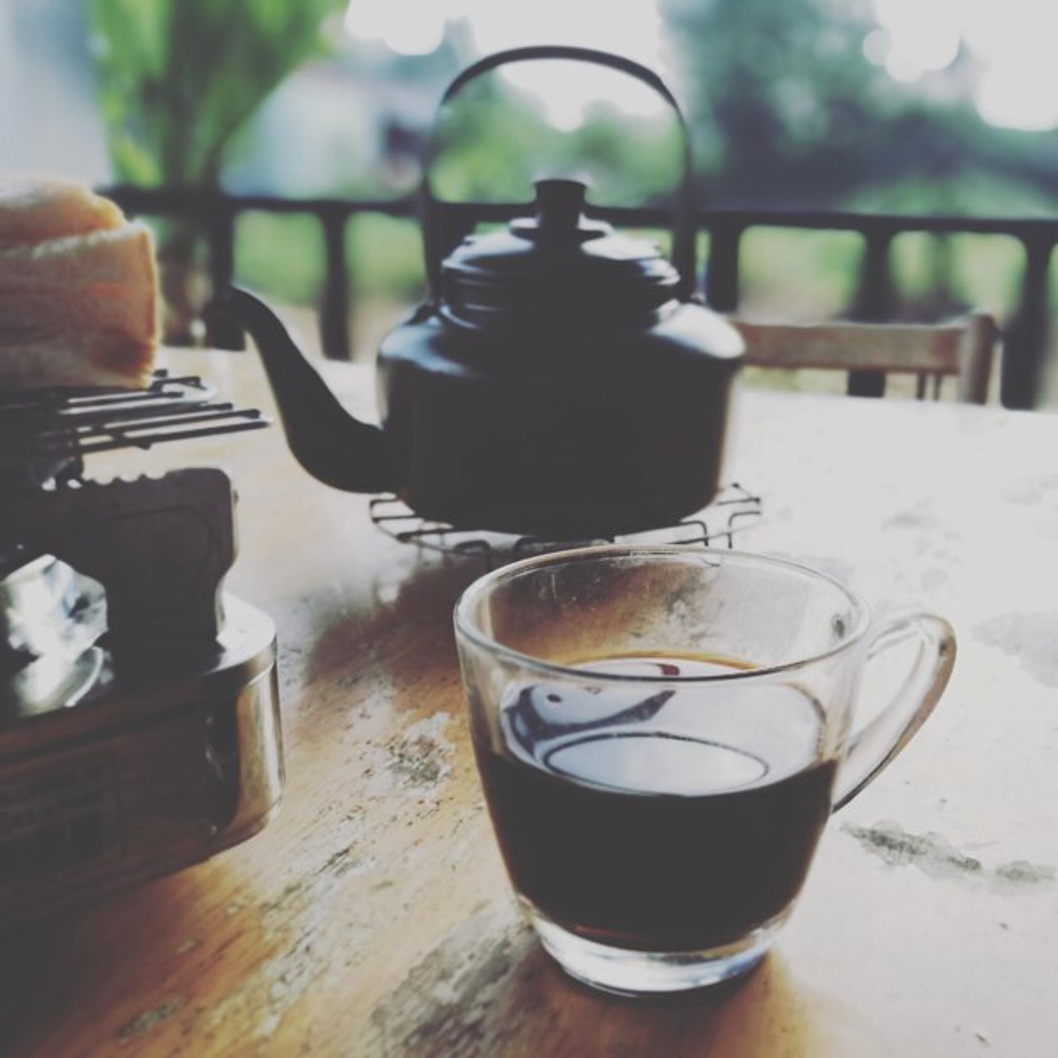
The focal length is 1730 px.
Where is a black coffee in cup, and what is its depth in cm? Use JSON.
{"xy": [658, 805], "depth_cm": 41.0}
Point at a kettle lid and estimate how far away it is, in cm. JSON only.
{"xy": [556, 264], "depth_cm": 65.0}
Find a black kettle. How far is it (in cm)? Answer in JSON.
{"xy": [533, 370], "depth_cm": 62.8}
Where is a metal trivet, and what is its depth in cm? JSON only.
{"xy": [526, 546], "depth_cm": 66.9}
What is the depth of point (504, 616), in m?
0.447
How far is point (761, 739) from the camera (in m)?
0.419
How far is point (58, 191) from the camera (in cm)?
53.1
